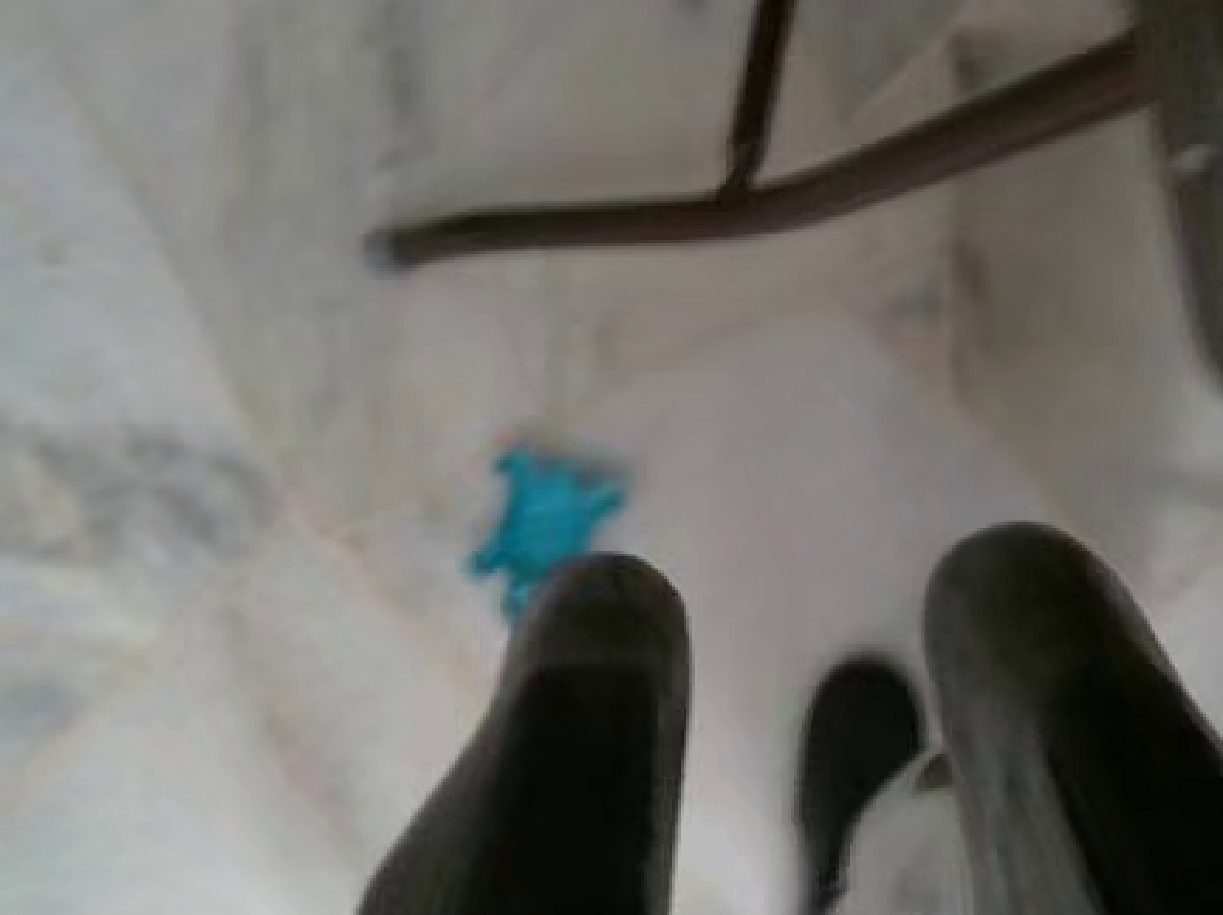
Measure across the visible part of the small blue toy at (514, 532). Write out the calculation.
True size: about 8.5 cm
Edges: (472, 574), (580, 467)
Size in pixels = sqrt((580 - 472)^2 + (574 - 467)^2) = 152 px
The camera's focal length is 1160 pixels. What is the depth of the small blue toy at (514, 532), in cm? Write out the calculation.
Depth = focal length * true size / size in pixels = 1160 * 8.5 / 152 = 64.9 cm
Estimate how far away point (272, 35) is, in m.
0.65
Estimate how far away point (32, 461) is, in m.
0.64
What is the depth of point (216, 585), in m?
0.64
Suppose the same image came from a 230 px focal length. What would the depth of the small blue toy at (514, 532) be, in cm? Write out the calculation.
Depth = focal length * true size / size in pixels = 230 * 8.5 / 152 = 12.9 cm
